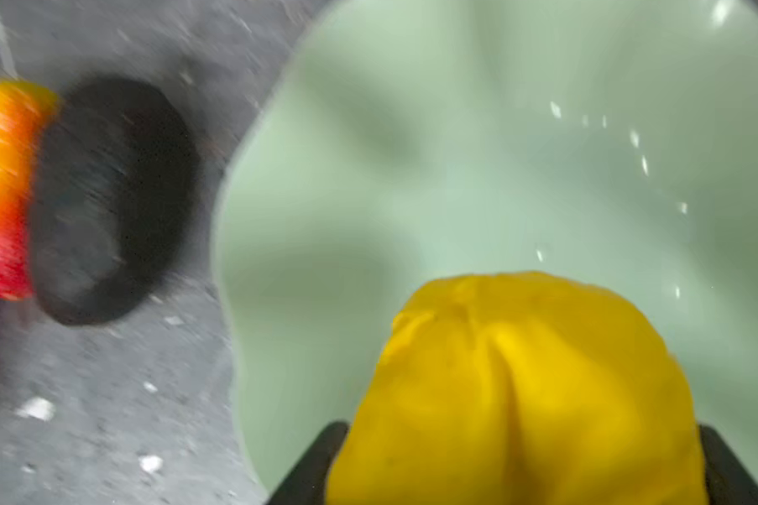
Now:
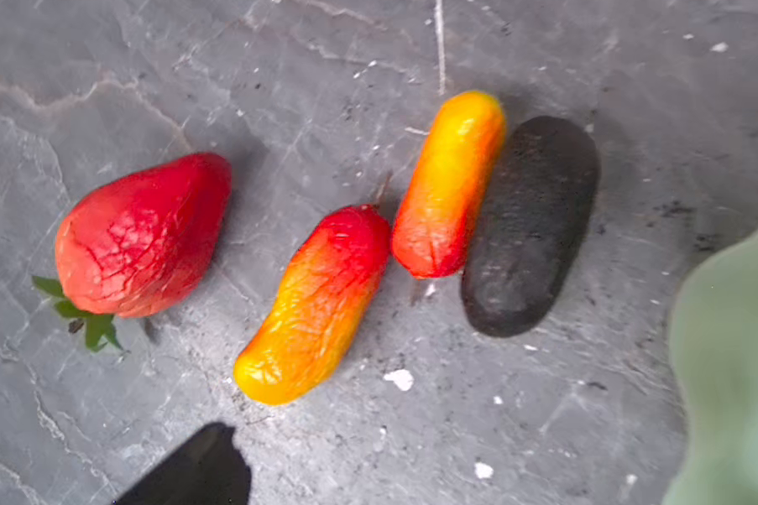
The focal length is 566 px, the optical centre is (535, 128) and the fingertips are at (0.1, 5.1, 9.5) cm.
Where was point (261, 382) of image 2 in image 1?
out of view
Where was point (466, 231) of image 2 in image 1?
[25, 228]
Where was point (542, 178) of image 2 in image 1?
[69, 142]
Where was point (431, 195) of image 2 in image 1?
out of view
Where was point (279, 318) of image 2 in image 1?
out of view
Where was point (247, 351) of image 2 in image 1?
out of view
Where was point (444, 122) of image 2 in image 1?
out of view
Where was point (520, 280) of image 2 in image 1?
[77, 256]
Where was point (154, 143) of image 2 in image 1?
out of view
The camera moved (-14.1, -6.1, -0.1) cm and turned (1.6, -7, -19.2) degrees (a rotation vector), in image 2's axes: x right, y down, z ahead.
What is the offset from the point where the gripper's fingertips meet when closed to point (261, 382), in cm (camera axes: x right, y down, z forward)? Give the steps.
Same point in image 1: out of view, so can't triangulate
Estimated depth ≈ 22.3 cm
Right of the camera ≈ -10.8 cm
Down from the camera ≈ 9.4 cm
Offset = (right, down, depth) - fingertips = (-10.8, 9.4, 22.3) - (0.1, 5.1, 9.5) = (-10.9, 4.3, 12.8) cm
Between the fingers? no
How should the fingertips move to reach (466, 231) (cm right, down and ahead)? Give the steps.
Same point in image 1: (25, 228)
Lens distortion: small
With the camera's turn undone = (25, 228) rotated by (-1.6, 7, 19.2) degrees = (131, 87)
Shift in x = 131 - 466 = -335 px
Pixels from centre = 131 - 535 = -404 px
Depth = (focal length * move right - pixels from centre * move ahead) / shift = (566 * (-14.1) - (-404) * (-0.1)) / (-335) = (-7980.6 - 40.4) / (-335) = -8021 / (-335) = 23.9 cm
Right of the camera ≈ -2.9 cm
Down from the camera ≈ 4.0 cm
Offset = (right, down, depth) - fingertips = (-2.9, 4.0, 23.9) - (0.1, 5.1, 9.5) = (-3.0, -1.1, 14.4) cm
Between the fingers? no
